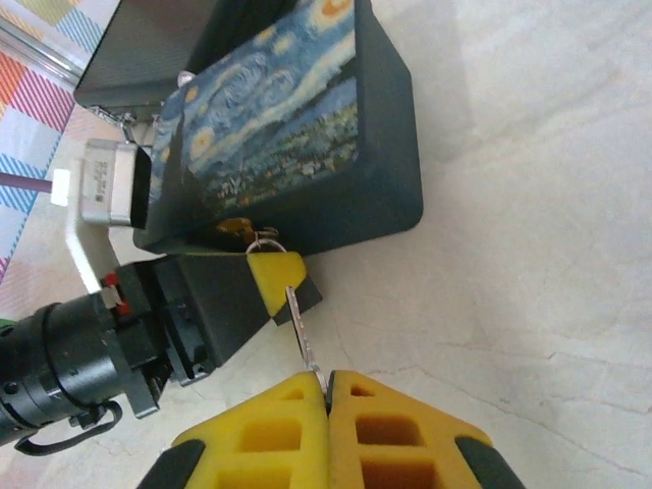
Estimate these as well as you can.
the blue box located at (x=286, y=133) z-depth:
8 in
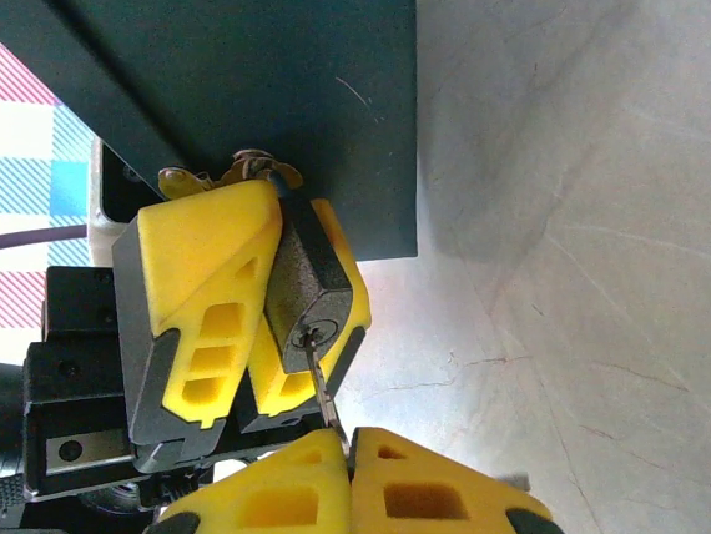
the key located at (x=319, y=377) z-depth:
4 in
